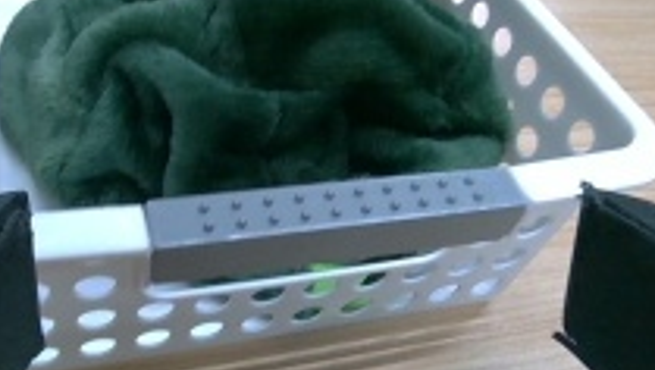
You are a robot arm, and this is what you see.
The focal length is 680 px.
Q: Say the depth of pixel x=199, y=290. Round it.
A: 6 inches
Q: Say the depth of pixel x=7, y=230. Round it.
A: 3 inches
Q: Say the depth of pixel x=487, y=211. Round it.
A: 6 inches
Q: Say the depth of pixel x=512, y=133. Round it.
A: 8 inches
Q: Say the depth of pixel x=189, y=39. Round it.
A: 7 inches
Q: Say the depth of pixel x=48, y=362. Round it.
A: 7 inches
